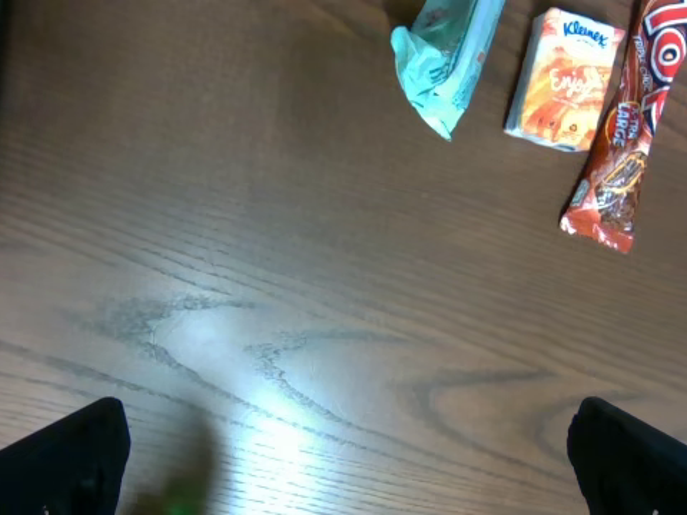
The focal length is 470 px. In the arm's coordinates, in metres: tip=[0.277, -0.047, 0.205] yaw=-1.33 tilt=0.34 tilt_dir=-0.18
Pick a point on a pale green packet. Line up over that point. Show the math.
Pale green packet: pixel (440, 49)
Going straight down, the gripper lands at: (298, 262)
Gap right in the image ≈ 0.078 m
Gap up in the image ≈ 0.129 m
Image right, in the arm's axes = (cos(yaw), sin(yaw)) = (cos(-1.33), sin(-1.33)) = (0.238, -0.971)
Image up, in the arm's axes = (-sin(yaw), cos(yaw)) = (0.971, 0.238)
Move = gap right × image right + gap up × image up = 0.078 × (0.238, -0.971) + 0.129 × (0.971, 0.238) = (0.144, -0.045) m
New position = tip + move = (0.277, -0.047) + (0.144, -0.045) = (0.421, -0.092) m
Length of the move = √(0.144² + (-0.045)²) = 0.151 m
Already lined up (within 0.02 m)? 0.151 ≥ 0.02, so no
